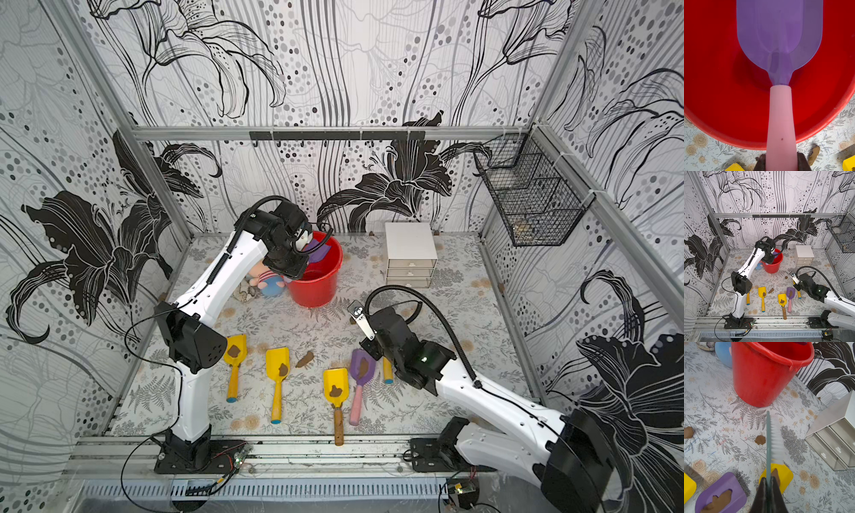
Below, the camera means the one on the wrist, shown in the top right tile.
In which direction and by how much should the end effector translate sideways to align with the red bucket @ (694, 70)?
It's 10.4 centimetres left.

Would a 9 centimetres advance of the TCP along its approach vector fall short of the purple hand trowel @ (779, 32)?
No.

Tell me how much farther the gripper must advance to line up with the red bucket @ (694, 70).
It's 7.4 centimetres.

What horizontal-and-vertical displacement aligns the gripper with the purple hand trowel @ (779, 32)?
Approximately 0.1 centimetres left and 8.8 centimetres up.

